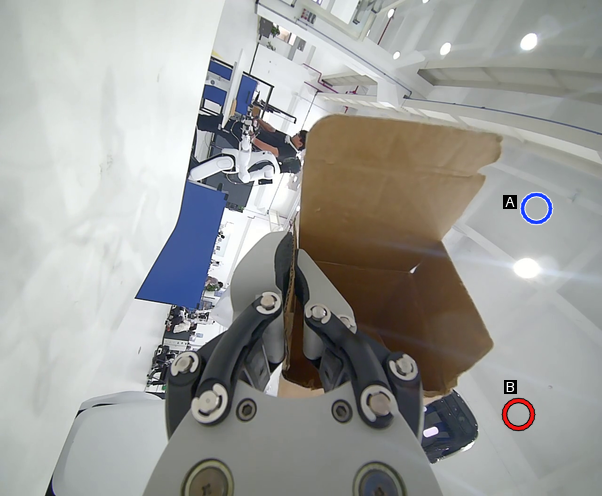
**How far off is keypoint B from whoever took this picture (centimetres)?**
352.8 centimetres

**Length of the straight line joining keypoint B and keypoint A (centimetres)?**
369.7 centimetres

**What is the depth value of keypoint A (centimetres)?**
374.6 centimetres

